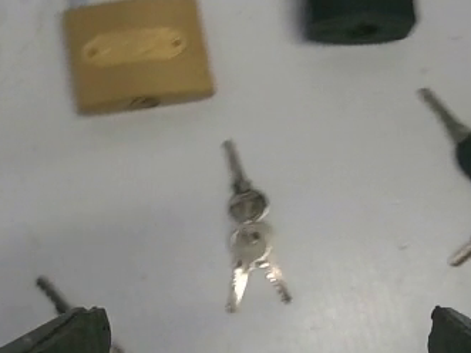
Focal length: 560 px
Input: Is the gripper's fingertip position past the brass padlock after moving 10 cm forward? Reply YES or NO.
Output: NO
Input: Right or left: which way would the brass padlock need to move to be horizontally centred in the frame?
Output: Right
